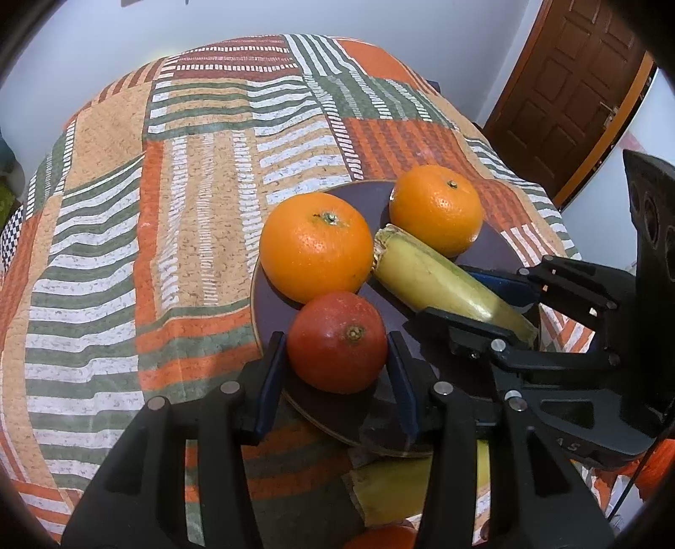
What's the depth of the red tomato-like fruit in this frame? Report lengths in cm. Leave out the unit.
9.7

need width of the red tomato-like fruit
Report lengths in cm. Leave out the unit.
4.2

how far away is the dark round plate from the camera in this shot
Report lengths in cm. Leave out the unit.
17.7

